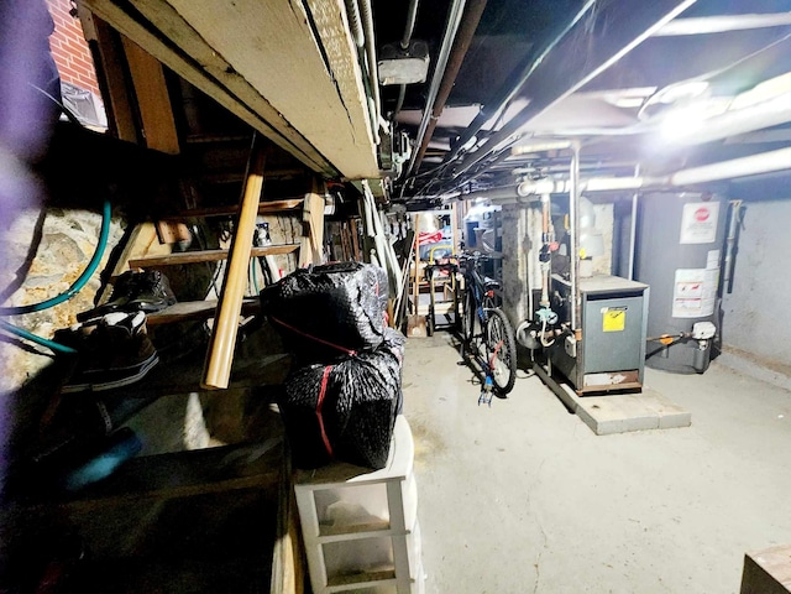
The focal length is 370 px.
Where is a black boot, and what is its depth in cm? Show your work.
Position in the image: (151, 292)
Edges: (127, 309), (167, 280)
Apparent size = √((167 - 127)² + (309 - 280)²) = 49 px
Actual size ≈ 18.0 cm
Distance from the camera = focal length × actual size / apparent size = 370 × 18.0 / 49 = 135.9 cm
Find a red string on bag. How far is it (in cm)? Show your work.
Position in the image: (320, 406)
Edges: (324, 368), (330, 457)
Apparent size = √((330 - 324)² + (457 - 368)²) = 89 px
Actual size ≈ 24.2 cm
Distance from the camera = focal length × actual size / apparent size = 370 × 24.2 / 89 = 100.6 cm
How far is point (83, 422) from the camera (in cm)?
123.3
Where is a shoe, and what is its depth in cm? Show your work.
Position in the image: (110, 353)
Edges: (61, 390), (146, 333)
Apparent size = √((146 - 61)² + (390 - 333)²) = 102 px
Actual size ≈ 31.5 cm
Distance from the camera = focal length × actual size / apparent size = 370 × 31.5 / 102 = 114.3 cm
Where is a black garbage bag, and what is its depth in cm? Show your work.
Position in the image: (345, 407)
Edges: (293, 458), (404, 340)
Apparent size = √((404 - 293)² + (458 - 340)²) = 162 px
Actual size ≈ 43.6 cm
Distance from the camera = focal length × actual size / apparent size = 370 × 43.6 / 162 = 99.6 cm
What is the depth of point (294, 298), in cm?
106.1
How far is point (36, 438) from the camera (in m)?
1.131
